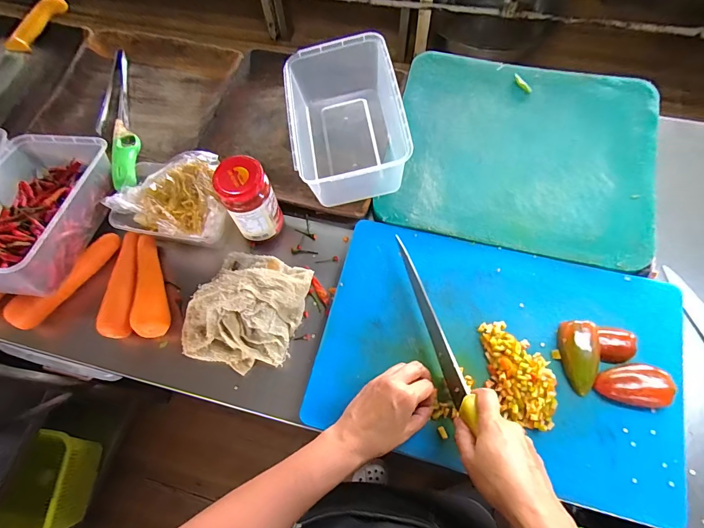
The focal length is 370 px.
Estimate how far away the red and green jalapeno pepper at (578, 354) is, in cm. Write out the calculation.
Opposite edges: (577, 320), (582, 396)
Physical span: about 9.6 cm
Span in the image = sqrt((582 - 577)^2 + (396 - 320)^2) = 76 px
Distance = focal length * physical span / span in the image = 370 * 9.6 / 76 = 46.7 cm
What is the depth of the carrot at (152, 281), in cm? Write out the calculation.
Opposite edges: (150, 236), (150, 338)
Physical span: about 14.6 cm
Span in the image = 338 - 236 = 102 px
Distance = focal length * physical span / span in the image = 370 * 14.6 / 102 = 53.0 cm
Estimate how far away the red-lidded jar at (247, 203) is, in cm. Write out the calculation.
Opposite edges: (227, 157), (268, 239)
Physical span: about 12.9 cm
Span in the image = sqrt((268 - 227)^2 + (239 - 157)^2) = 92 px
Distance = focal length * physical span / span in the image = 370 * 12.9 / 92 = 51.9 cm
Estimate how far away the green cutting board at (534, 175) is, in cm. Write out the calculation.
Opposite edges: (373, 201), (654, 251)
Physical span: about 44.4 cm
Span in the image = sqrt((654 - 373)^2 + (251 - 201)^2) = 285 px
Distance = focal length * physical span / span in the image = 370 * 44.4 / 285 = 57.6 cm
